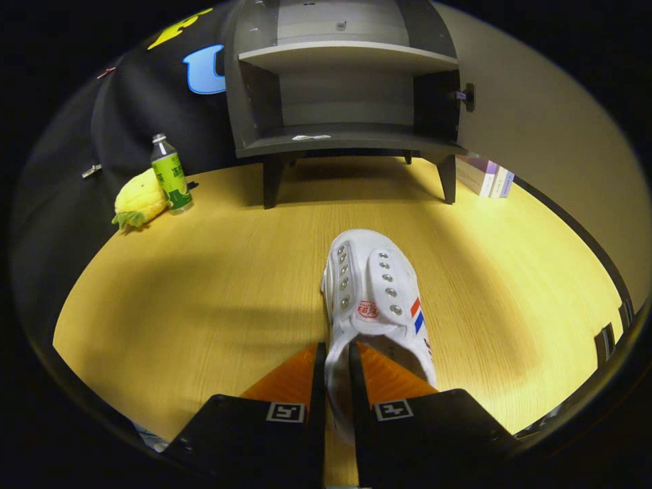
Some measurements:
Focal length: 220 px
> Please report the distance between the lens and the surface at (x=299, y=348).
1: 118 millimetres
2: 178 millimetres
2: 178 millimetres
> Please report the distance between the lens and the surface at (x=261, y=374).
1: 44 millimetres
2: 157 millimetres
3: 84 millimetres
2: 157 millimetres
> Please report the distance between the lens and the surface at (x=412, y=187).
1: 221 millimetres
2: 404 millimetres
2: 404 millimetres
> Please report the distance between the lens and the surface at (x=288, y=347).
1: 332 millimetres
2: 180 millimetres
2: 180 millimetres
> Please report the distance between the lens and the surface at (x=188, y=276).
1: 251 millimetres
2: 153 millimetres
1: 251 millimetres
